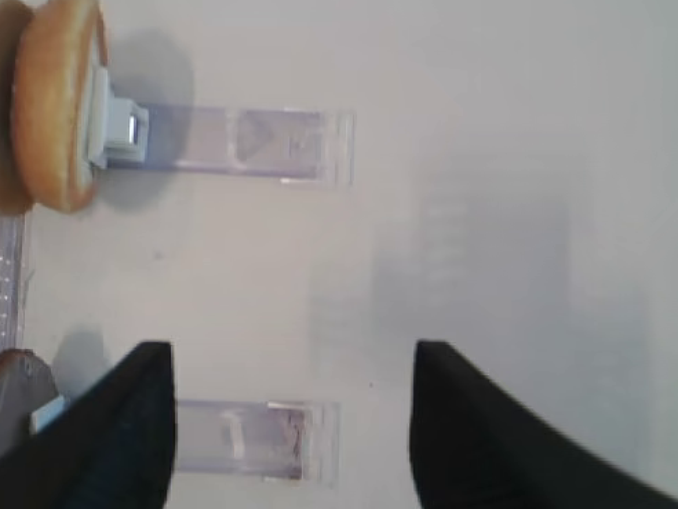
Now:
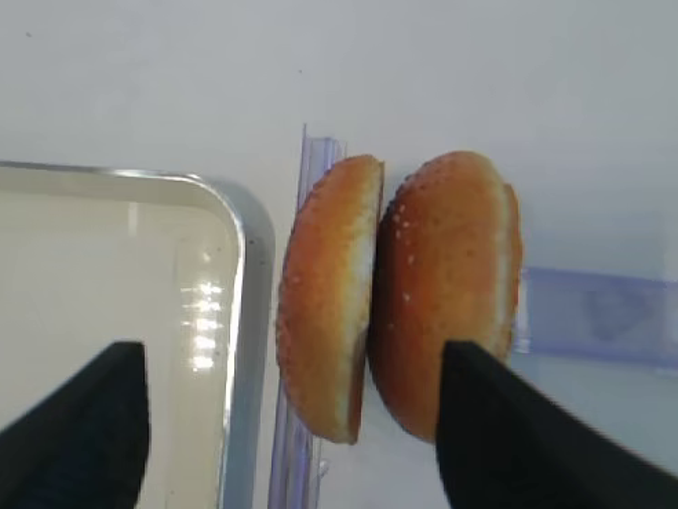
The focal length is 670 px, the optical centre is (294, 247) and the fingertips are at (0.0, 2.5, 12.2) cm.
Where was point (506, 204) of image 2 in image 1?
[84, 18]
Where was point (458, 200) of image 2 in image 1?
[49, 16]
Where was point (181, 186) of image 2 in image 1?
out of view
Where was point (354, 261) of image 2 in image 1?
out of view
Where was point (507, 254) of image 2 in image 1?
[77, 49]
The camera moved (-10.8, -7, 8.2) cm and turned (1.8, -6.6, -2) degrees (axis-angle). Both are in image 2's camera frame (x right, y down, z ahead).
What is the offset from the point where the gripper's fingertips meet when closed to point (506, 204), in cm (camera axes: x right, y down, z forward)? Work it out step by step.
In image 1: (84, 18)
Lens distortion: small
With the camera's turn undone = (84, 18) rotated by (-1.8, 6.6, 2) degrees = (175, 42)
Parallax in x = 175 - 506 = -331 px
Pixels from centre = 175 - 294 = -119 px
Depth = (focal length * move right - pixels from centre * move ahead) / parallax = (670 * (-10.8) - (-119) * 8.2) / (-331) = (-7236 - (-975.8)) / (-331) = -6260.2 / (-331) = 18.9 cm
Right of the camera = (x - centre x) * depth / focal length = (506 - 294) * 18.9 / 670 = 6.0 cm
Down from the camera = (y - centre y) * depth / focal length = (204 - 247) * 18.9 / 670 = -1.2 cm
From the fingertips = (right, down, depth) - fingertips = (6.0, -1.2, 18.9) - (0.0, 2.5, 12.2) = (6.0, -3.7, 6.7) cm
Between the fingers? no
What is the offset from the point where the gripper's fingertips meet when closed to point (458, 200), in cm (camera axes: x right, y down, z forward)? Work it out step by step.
In image 1: (49, 16)
Lens distortion: small
With the camera's turn undone = (49, 16) rotated by (-1.8, 6.6, 2) degrees = (143, 40)
Parallax in x = 143 - 458 = -315 px
Pixels from centre = 143 - 294 = -151 px
Depth = (focal length * move right - pixels from centre * move ahead) / parallax = (670 * (-10.8) - (-151) * 8.2) / (-315) = (-7236 - (-1238.2)) / (-315) = -5997.8 / (-315) = 19.0 cm
Right of the camera = (x - centre x) * depth / focal length = (458 - 294) * 19.0 / 670 = 4.7 cm
Down from the camera = (y - centre y) * depth / focal length = (200 - 247) * 19.0 / 670 = -1.3 cm
From the fingertips = (right, down, depth) - fingertips = (4.7, -1.3, 19.0) - (0.0, 2.5, 12.2) = (4.7, -3.8, 6.8) cm
Between the fingers? no
